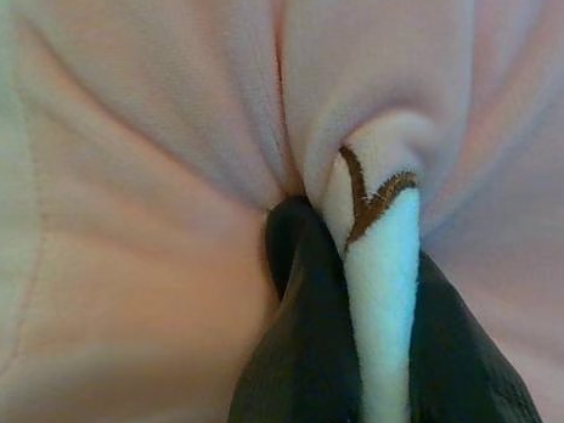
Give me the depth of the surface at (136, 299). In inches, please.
approximately 3.7 in
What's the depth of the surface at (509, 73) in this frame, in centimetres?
approximately 8.6 cm
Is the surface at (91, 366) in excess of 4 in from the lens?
no
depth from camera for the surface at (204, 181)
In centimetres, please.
approximately 9.9 cm
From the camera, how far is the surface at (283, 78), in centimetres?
approximately 8.6 cm
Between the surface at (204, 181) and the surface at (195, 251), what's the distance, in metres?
approximately 0.014 m
